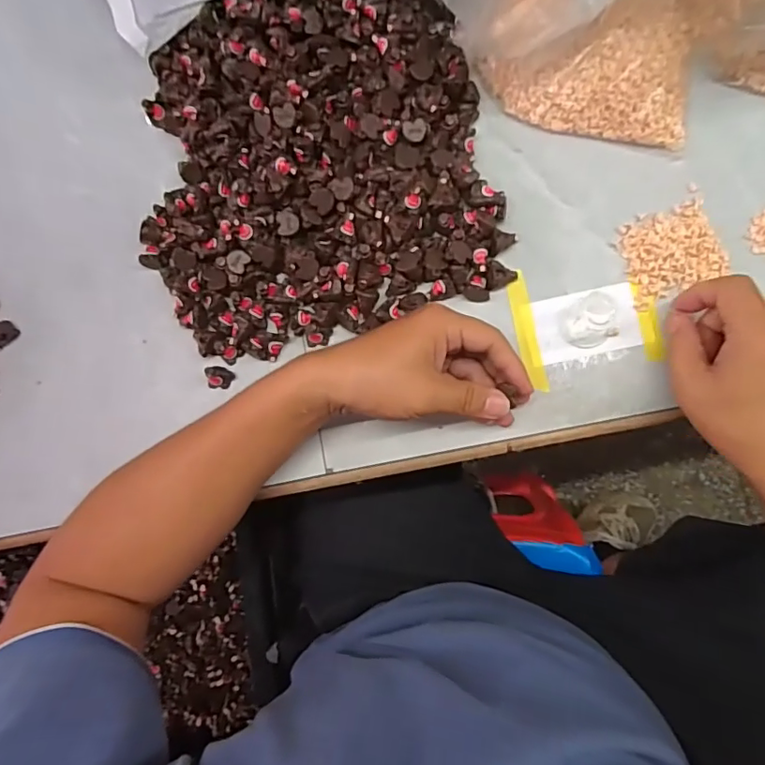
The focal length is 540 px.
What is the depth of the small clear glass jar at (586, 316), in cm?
39.6
